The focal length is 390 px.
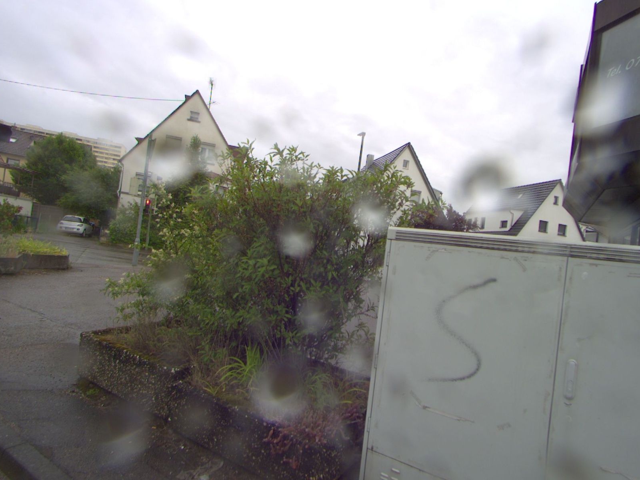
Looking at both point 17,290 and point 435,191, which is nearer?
point 17,290

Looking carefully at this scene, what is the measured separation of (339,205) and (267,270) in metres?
0.82

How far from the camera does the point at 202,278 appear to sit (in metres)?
3.23

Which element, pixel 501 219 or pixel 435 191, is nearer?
pixel 435 191

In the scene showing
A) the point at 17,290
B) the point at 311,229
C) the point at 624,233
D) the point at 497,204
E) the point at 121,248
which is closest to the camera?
the point at 311,229

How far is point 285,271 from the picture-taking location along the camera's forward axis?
274cm

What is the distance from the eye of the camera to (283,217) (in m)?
2.54

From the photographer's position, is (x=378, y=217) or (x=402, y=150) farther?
(x=402, y=150)

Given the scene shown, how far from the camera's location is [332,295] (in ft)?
9.59

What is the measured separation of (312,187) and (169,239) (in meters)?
24.1

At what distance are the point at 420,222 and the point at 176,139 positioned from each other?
28.5 metres

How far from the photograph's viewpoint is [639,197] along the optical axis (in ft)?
28.7

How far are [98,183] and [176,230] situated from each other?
35.3 ft

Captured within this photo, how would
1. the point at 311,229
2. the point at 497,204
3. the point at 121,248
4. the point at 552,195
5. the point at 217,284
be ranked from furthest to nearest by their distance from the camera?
1. the point at 497,204
2. the point at 552,195
3. the point at 121,248
4. the point at 217,284
5. the point at 311,229

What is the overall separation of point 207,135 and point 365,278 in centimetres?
153

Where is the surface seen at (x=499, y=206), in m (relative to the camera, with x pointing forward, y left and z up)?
(41.57, -19.12, 3.45)

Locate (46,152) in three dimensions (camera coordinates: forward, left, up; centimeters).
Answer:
(3765, 2539, 778)

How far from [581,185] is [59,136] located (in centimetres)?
4403

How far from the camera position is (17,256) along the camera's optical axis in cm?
823

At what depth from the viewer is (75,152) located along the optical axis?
128 feet

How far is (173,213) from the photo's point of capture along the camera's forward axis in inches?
995

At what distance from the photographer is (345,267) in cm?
328

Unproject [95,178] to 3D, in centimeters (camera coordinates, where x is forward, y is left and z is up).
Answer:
(3104, 1725, 456)
